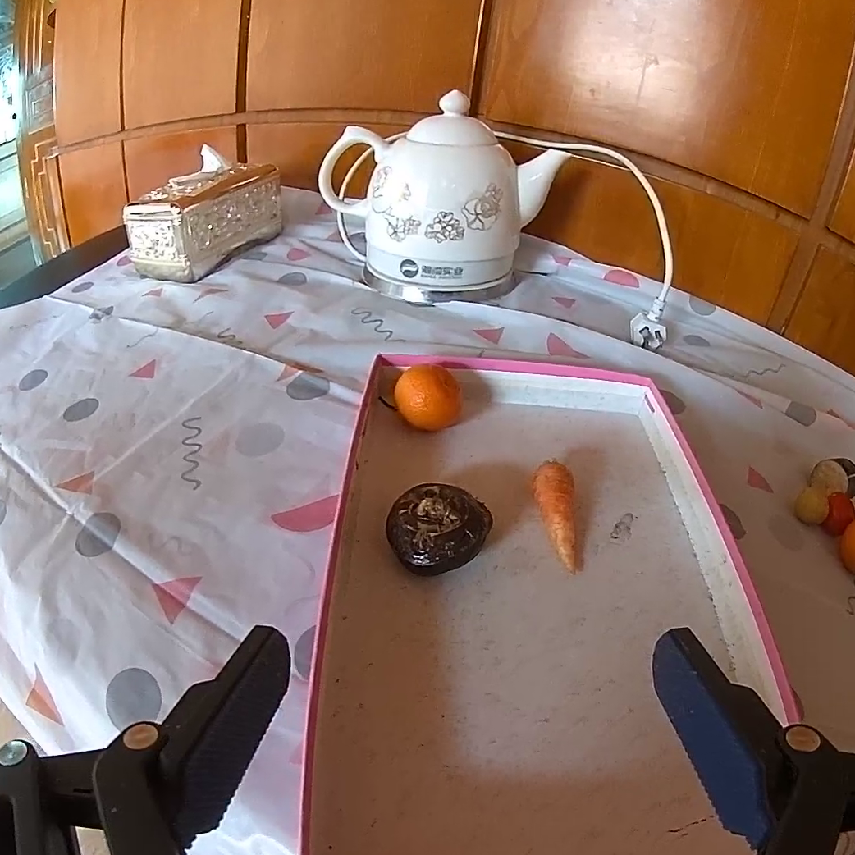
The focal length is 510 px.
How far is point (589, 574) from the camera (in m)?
0.238
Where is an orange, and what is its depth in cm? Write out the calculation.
Location: (427, 397)
Opposite edges: (401, 371), (454, 423)
Apparent span = sqrt((454 - 401)^2 + (423 - 371)^2) = 74 px
Physical span ≈ 4.3 cm
Depth = focal length * physical span / apparent span = 510 * 4.3 / 74 = 29.6 cm
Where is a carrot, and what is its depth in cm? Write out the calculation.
Location: (559, 512)
Opposite edges: (548, 459), (569, 571)
Apparent span = sqrt((569 - 548)^2 + (571 - 459)^2) = 114 px
Physical span ≈ 5.9 cm
Depth = focal length * physical span / apparent span = 510 * 5.9 / 114 = 26.4 cm
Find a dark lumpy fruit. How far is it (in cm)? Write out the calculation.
Location: (438, 528)
Opposite edges: (404, 568), (464, 490)
Apparent span = sqrt((464 - 404)^2 + (568 - 490)^2) = 98 px
Physical span ≈ 4.5 cm
Depth = focal length * physical span / apparent span = 510 * 4.5 / 98 = 23.4 cm
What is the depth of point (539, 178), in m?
0.393
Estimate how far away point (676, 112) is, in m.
0.361
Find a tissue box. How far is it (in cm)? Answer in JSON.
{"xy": [202, 221], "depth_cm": 42.1}
